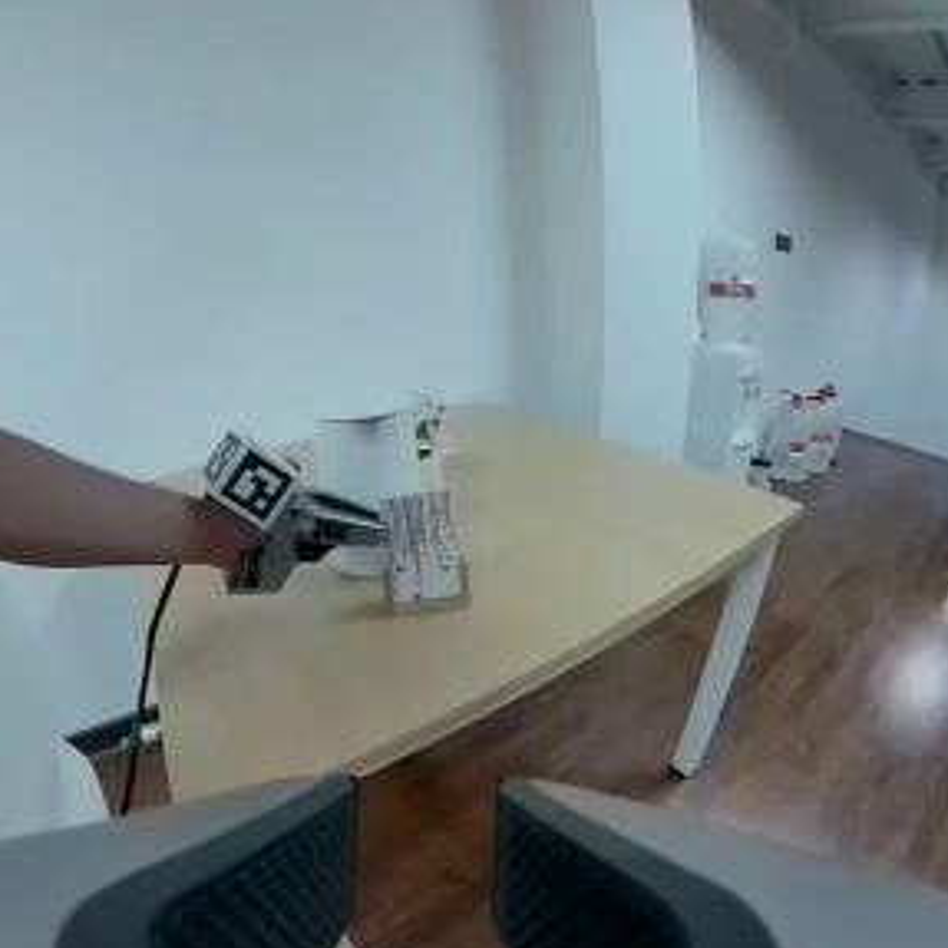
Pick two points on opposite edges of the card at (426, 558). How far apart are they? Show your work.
Real size ≈ 13.9 cm
Edges: (423, 490), (429, 609)
Size in the image = √((429 - 423)² + (609 - 490)²) = 119 px
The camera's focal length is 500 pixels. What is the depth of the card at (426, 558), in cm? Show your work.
Distance = focal length × real size / size in the image = 500 × 13.9 / 119 = 58.4 cm
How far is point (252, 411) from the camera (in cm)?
113.5
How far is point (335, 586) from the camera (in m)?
0.636
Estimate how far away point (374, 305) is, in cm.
118.3
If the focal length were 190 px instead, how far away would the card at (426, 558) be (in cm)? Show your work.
Distance = focal length × real size / size in the image = 190 × 13.9 / 119 = 22.2 cm
